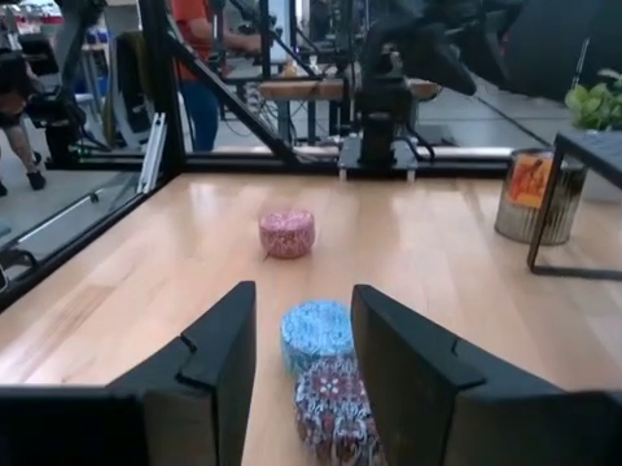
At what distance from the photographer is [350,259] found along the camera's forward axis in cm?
46.4

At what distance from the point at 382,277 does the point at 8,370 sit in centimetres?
33.6

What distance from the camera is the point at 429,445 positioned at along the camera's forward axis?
69 millimetres

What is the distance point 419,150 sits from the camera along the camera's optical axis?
0.75m

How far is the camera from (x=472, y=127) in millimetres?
3680

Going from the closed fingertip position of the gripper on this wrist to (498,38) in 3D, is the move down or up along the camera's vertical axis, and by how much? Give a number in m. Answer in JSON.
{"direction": "up", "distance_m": 0.229}

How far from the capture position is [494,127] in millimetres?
3598

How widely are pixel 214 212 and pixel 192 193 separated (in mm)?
98

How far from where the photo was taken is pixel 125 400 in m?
0.03

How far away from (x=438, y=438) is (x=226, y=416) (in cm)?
3.3

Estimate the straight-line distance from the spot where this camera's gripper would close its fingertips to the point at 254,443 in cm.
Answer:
18.7

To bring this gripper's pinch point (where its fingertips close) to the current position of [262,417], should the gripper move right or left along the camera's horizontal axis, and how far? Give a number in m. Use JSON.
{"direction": "left", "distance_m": 0.032}

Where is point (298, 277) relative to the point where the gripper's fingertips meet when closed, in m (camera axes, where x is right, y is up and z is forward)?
(-0.014, -0.027, 0.321)

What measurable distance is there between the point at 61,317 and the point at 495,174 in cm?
63.5

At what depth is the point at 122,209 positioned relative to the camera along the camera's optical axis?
0.59 meters

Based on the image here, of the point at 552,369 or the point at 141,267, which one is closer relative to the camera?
the point at 552,369

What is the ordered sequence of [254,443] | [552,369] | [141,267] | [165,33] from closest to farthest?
[254,443] → [552,369] → [141,267] → [165,33]

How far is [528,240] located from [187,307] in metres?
0.37

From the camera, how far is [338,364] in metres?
0.26

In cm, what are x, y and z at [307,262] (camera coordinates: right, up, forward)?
(-0.5, -3.1, 45.9)

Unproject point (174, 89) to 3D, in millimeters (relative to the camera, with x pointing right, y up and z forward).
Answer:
(-238, 249, 715)

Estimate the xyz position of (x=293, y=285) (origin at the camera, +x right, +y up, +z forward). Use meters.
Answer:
(-0.018, -0.052, 0.418)

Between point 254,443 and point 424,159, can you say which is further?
point 424,159

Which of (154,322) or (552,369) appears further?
(154,322)

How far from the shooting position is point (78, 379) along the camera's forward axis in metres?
0.30

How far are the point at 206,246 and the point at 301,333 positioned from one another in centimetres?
23.7

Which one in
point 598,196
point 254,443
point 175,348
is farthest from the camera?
point 598,196
